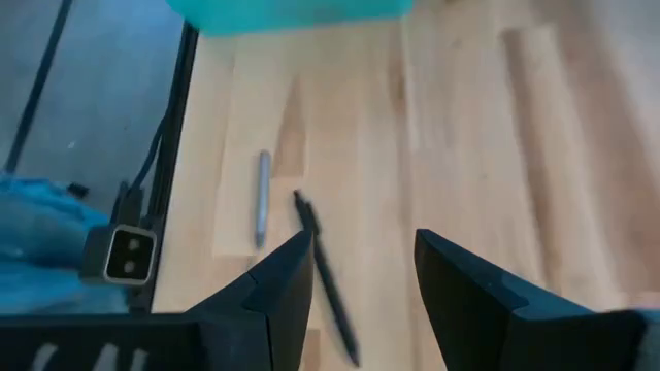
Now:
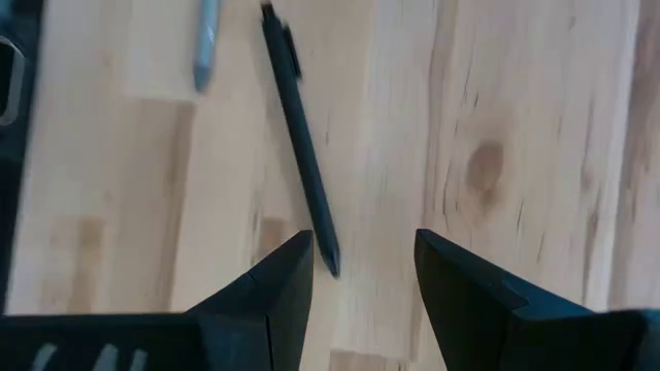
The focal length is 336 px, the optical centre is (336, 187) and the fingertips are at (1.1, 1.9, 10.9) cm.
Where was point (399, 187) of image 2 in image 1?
[391, 287]
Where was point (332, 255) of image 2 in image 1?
[354, 350]
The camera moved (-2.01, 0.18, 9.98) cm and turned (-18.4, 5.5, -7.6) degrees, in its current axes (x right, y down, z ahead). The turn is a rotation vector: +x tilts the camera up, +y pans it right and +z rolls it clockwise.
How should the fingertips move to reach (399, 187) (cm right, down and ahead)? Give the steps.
In image 1: (391, 287)
Lens distortion: small
With the camera's turn undone = (391, 287) rotated by (18.4, -5.5, 7.6) degrees = (350, 180)
Parallax in x = 350 - 399 = -49 px
Pixels from centre = 350 - 336 = 14 px
Depth = (focal length * move right - pixels from centre * move ahead) / parallax = (336 * (-2.01) - 14 * 9.98) / (-49) = (-675.36 - 139.72) / (-49) = -815.08 / (-49) = 16.6 cm
Right of the camera = (x - centre x) * depth / focal length = (399 - 336) * 16.6 / 336 = 3.1 cm
Down from the camera = (y - centre y) * depth / focal length = (187 - 187) * 16.6 / 336 = 0.0 cm
Offset = (right, down, depth) - fingertips = (3.1, 0.0, 16.6) - (1.1, 1.9, 10.9) = (2.0, -1.9, 5.7) cm
Is that point where the fingertips would close? no
